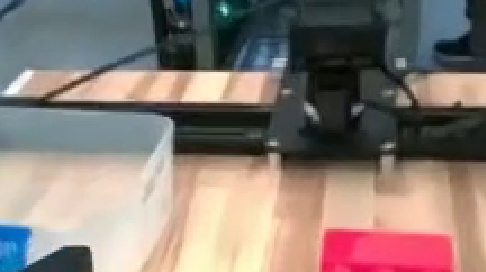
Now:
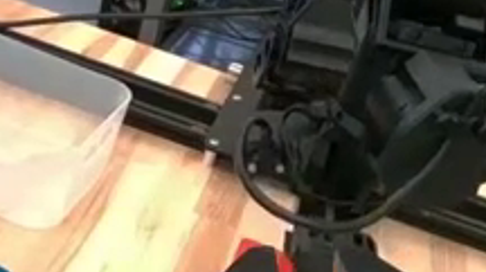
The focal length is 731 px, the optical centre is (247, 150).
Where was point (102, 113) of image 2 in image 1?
[149, 152]
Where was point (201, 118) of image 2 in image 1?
[255, 123]
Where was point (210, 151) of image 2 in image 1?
[273, 153]
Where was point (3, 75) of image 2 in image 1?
[51, 145]
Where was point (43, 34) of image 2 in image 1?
[84, 94]
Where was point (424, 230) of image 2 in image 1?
out of view
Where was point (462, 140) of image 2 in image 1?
moved
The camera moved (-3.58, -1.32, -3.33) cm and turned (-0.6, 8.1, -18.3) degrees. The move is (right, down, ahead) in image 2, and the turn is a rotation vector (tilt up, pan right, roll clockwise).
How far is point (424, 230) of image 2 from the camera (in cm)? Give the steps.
Match in image 1: out of view, so can't triangulate
Depth by eye ≈ 74.4 cm
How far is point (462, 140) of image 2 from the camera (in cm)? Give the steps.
Match in image 1: it moved, so can't triangulate
Depth by eye ≈ 40.4 cm
